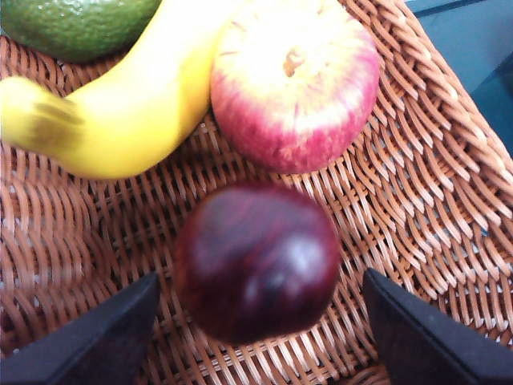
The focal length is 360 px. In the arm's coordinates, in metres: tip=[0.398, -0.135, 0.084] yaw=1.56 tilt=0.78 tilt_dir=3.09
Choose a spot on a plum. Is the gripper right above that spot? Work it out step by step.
Plum: pixel (257, 261)
Spot straight below the gripper: (265, 280)
Offset right in the picture ≈ -0.003 m
Offset up in the picture ≈ 0.003 m
Picture right, in the arm's axes = (cos(yaw), sin(yaw)) = (cos(1.56), sin(1.56)) = (0.011, 1.000)
Picture up, in the arm's axes = (-sin(yaw), cos(yaw)) = (-1.000, 0.011)
Move = offset right × picture right + offset up × picture up = -0.003 × (0.011, 1.000) + 0.003 × (-1.000, 0.011) = (-0.003, -0.003) m
Goal = tip + move = (0.398, -0.135) + (-0.003, -0.003) = (0.395, -0.138) m
Distance to move = √((-0.003)² + (-0.003)²) = 0.004 m
Lined up (within 0.02 m)? 0.004 < 0.02, so yes
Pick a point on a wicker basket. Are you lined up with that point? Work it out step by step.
Wicker basket: pixel (418, 184)
Spot straight below the gripper: (265, 280)
Offset right in the picture ≈ 0.069 m
Offset up in the picture ≈ 0.048 m
Picture right, in the arm's axes = (cos(yaw), sin(yaw)) = (cos(1.56), sin(1.56)) = (0.011, 1.000)
Picture up, in the arm's axes = (-sin(yaw), cos(yaw)) = (-1.000, 0.011)
Move = offset right × picture right + offset up × picture up = 0.069 × (0.011, 1.000) + 0.048 × (-1.000, 0.011) = (-0.047, 0.070) m
Goal = tip + move = (0.398, -0.135) + (-0.047, 0.070) = (0.351, -0.065) m
Distance to move = √((-0.047)² + 0.070²) = 0.084 m
Lined up (within 0.02 m)? 0.084 ≥ 0.02, so no
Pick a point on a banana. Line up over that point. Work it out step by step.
Banana: pixel (120, 120)
Spot straight below the gripper: (265, 280)
Offset right in the picture ≈ -0.052 m
Offset up in the picture ≈ 0.052 m
Picture right, in the arm's axes = (cos(yaw), sin(yaw)) = (cos(1.56), sin(1.56)) = (0.011, 1.000)
Picture up, in the arm's axes = (-sin(yaw), cos(yaw)) = (-1.000, 0.011)
Move = offset right × picture right + offset up × picture up = -0.052 × (0.011, 1.000) + 0.052 × (-1.000, 0.011) = (-0.053, -0.051) m
Goal = tip + move = (0.398, -0.135) + (-0.053, -0.051) = (0.345, -0.186) m
Distance to move = √((-0.053)² + (-0.051)²) = 0.074 m
Lined up already (within 0.02 m)? 0.074 ≥ 0.02, so no
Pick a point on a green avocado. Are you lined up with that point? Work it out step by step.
Green avocado: pixel (76, 24)
Spot straight below the gripper: (265, 280)
Offset right in the picture ≈ -0.084 m
Offset up in the picture ≈ 0.113 m
Picture right, in the arm's axes = (cos(yaw), sin(yaw)) = (cos(1.56), sin(1.56)) = (0.011, 1.000)
Picture up, in the arm's axes = (-sin(yaw), cos(yaw)) = (-1.000, 0.011)
Move = offset right × picture right + offset up × picture up = -0.084 × (0.011, 1.000) + 0.113 × (-1.000, 0.011) = (-0.114, -0.083) m
Goal = tip + move = (0.398, -0.135) + (-0.114, -0.083) = (0.284, -0.218) m
Distance to move = √((-0.114)² + (-0.083)²) = 0.141 m
Lined up (within 0.02 m)? 0.141 ≥ 0.02, so no
